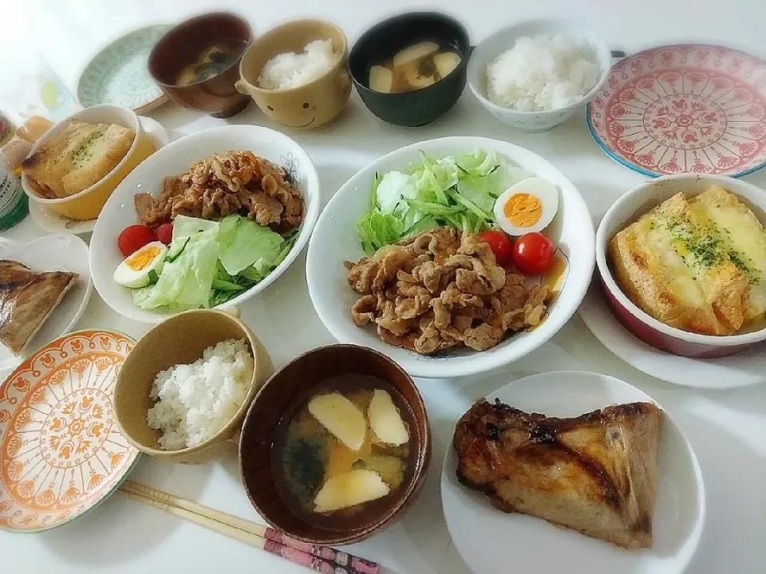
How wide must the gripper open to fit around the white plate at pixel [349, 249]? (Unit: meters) 0.214 m
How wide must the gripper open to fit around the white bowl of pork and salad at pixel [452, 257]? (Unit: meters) 0.215 m
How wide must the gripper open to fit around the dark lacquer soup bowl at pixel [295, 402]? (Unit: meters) 0.120 m
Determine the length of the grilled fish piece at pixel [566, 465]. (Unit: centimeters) 12.5 cm
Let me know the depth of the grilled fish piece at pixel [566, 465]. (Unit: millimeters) 475 mm
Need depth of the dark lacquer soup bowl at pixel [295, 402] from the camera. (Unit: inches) 20.7 in
